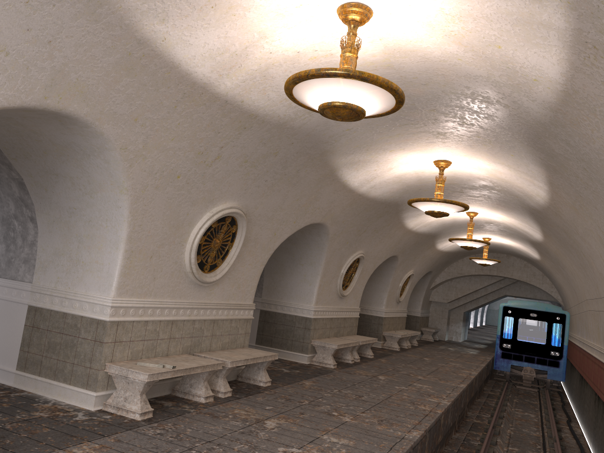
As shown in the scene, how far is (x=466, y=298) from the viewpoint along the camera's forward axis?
23.6 m

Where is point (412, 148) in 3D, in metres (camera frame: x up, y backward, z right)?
(1.22, -8.15, 1.72)

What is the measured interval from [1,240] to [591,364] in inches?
466

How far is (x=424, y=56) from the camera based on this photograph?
16.5 feet

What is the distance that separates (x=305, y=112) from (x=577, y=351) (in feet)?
42.8

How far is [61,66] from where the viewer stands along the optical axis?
415 cm

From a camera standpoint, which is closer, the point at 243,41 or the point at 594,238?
the point at 243,41

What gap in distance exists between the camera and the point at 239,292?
329 inches

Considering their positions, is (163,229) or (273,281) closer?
(163,229)

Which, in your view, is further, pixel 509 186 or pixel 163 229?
pixel 509 186

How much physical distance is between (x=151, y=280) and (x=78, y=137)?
203 centimetres

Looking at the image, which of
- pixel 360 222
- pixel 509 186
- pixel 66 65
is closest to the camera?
pixel 66 65

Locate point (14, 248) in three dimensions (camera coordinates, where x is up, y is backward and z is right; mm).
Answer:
(-271, -6592, -3624)

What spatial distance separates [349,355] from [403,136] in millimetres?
6318

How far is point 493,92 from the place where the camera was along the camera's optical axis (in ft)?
17.4

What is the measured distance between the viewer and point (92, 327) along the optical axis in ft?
19.4

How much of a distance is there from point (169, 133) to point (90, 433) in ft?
10.0

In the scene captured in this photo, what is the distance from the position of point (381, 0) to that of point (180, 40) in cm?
173

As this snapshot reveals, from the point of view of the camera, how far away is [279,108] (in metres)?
6.10

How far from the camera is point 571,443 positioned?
38.0 feet

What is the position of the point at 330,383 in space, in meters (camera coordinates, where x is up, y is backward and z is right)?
(-2.78, -9.29, 0.51)

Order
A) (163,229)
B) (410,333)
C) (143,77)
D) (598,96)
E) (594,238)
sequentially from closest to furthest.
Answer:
1. (598,96)
2. (143,77)
3. (163,229)
4. (594,238)
5. (410,333)

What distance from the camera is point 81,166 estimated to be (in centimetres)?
557
